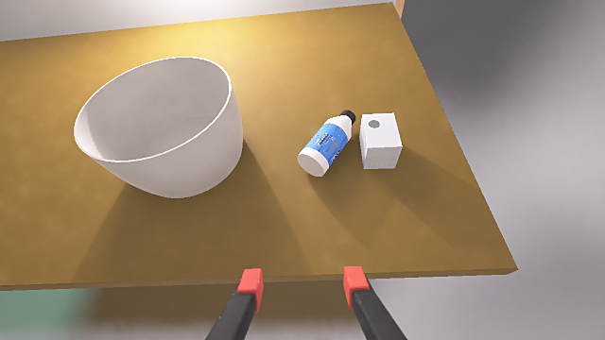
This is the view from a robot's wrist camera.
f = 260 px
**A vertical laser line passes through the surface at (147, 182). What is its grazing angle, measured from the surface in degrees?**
6 deg

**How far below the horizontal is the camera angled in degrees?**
55 deg

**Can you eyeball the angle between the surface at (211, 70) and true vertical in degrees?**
1 deg

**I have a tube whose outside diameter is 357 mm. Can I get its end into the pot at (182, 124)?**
No

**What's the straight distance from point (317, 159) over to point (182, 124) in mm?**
323 mm

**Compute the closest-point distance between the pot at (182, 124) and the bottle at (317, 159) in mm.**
105 mm

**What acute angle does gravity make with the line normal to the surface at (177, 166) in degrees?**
88 deg

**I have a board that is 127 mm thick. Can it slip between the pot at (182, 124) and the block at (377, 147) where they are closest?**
Yes

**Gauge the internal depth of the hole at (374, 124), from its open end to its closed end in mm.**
10 mm

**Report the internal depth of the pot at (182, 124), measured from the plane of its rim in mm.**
127 mm

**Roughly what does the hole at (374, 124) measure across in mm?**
19 mm

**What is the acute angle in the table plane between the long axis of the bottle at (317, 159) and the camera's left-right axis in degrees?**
56 deg

